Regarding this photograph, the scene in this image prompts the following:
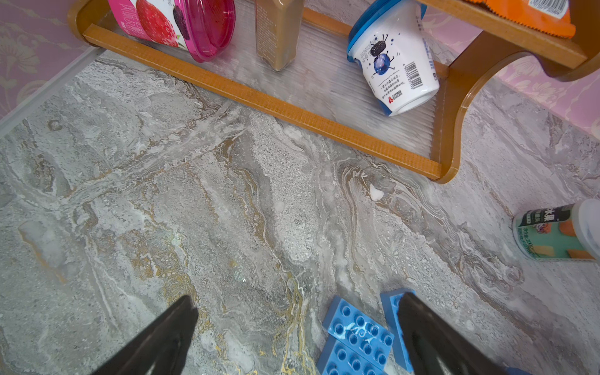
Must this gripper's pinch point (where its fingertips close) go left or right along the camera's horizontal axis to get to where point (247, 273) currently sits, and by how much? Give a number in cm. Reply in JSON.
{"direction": "left", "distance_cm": 5.2}

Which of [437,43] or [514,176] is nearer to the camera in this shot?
[514,176]

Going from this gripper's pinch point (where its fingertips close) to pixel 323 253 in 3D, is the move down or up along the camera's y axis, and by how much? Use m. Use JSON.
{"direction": "down", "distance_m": 0.022}

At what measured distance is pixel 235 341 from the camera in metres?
0.199

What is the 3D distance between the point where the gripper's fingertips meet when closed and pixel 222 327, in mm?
149

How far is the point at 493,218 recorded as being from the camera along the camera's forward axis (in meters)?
0.294

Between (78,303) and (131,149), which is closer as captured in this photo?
(78,303)

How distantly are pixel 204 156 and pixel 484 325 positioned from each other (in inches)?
14.89

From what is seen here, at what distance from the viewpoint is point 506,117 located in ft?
1.177

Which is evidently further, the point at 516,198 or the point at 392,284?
the point at 516,198

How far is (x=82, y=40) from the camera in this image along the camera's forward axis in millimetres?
254

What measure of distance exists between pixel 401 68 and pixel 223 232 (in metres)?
0.264

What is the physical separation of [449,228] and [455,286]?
0.214 feet

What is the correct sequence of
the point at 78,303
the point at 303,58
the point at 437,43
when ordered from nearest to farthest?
the point at 78,303
the point at 303,58
the point at 437,43

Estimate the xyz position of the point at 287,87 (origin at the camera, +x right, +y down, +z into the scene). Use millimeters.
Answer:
(-13, -125, 291)

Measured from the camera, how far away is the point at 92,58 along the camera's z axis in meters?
0.254

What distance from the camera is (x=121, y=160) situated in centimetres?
22.6

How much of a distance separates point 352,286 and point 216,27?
1.033 ft

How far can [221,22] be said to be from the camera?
25.4cm

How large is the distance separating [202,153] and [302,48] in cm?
20.8

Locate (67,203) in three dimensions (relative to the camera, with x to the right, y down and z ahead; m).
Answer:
(-0.226, 0.018, 0.206)

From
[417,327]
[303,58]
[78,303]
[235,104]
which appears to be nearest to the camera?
[417,327]

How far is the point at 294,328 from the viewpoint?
0.212m

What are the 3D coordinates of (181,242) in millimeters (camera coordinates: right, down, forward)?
(-118, 55, 215)

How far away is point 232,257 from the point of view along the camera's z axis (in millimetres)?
220

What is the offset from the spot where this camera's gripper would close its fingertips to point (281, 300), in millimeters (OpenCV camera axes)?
(-17, 61, 121)

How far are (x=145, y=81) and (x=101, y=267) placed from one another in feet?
0.658
